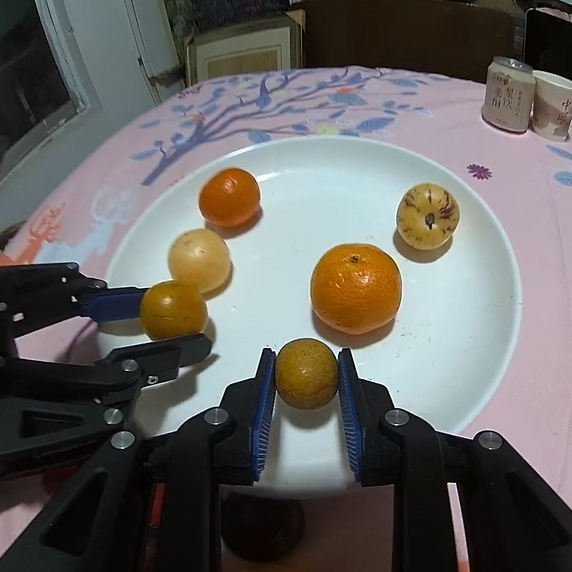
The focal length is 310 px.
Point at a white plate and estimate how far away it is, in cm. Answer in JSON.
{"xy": [483, 340], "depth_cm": 13.7}
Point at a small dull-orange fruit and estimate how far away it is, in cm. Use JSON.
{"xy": [307, 373], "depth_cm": 10.8}
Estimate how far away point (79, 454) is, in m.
0.071
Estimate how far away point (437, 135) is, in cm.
30.4
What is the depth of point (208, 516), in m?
0.048
